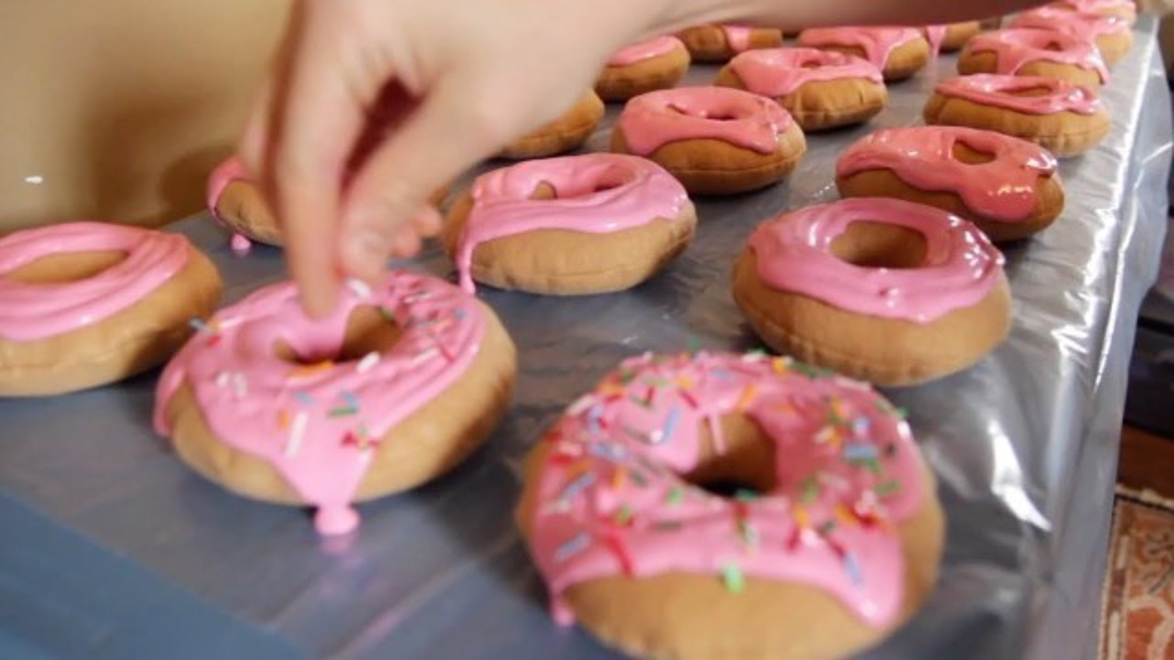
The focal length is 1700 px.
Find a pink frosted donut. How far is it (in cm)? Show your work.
Pixel: (338, 395)
Opposite edges: (155, 424), (514, 365)
Apparent span = √((514 − 155)² + (424 − 365)²) = 364 px
Actual span ≈ 11.0 cm
Depth = focal length × actual span / apparent span = 1700 × 11.0 / 364 = 51.4 cm
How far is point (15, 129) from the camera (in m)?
0.70
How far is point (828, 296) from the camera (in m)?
0.57
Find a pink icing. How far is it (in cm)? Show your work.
Pixel: (736, 534)
Opposite edges: (538, 475), (923, 490)
Apparent span = √((923 − 538)² + (490 − 475)²) = 385 px
Actual span ≈ 10.5 cm
Depth = focal length × actual span / apparent span = 1700 × 10.5 / 385 = 46.4 cm
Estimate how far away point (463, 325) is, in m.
0.54
